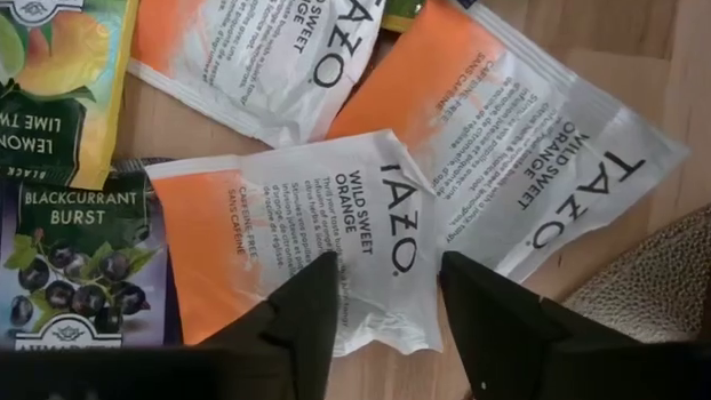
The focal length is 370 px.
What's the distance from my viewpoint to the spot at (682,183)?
10.8 cm.

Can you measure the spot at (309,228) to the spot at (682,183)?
11.1 cm.

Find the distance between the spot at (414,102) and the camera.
10.7 cm.

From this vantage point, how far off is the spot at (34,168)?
11.0 cm.

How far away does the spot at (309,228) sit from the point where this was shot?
10.7 cm.

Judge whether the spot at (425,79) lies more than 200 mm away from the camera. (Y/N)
N.

